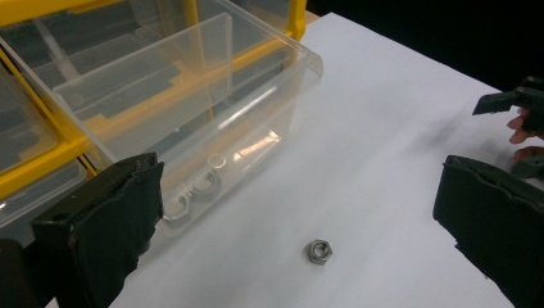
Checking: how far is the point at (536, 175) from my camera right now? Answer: 24.8cm
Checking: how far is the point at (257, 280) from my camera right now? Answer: 25.8cm
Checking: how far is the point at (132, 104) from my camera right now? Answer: 17.2cm
